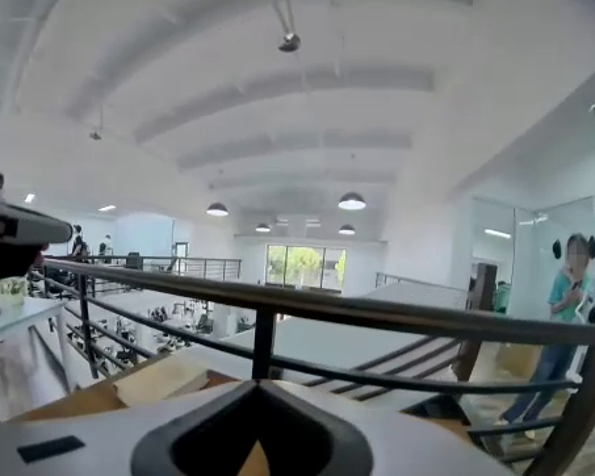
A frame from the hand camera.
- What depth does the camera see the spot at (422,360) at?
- 1.60 m
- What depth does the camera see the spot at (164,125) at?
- 3.28 m
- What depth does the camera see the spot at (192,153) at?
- 4.33 m
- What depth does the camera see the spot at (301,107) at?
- 3.29 m
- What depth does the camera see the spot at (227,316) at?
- 7.82 m
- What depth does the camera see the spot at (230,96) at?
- 2.97 m
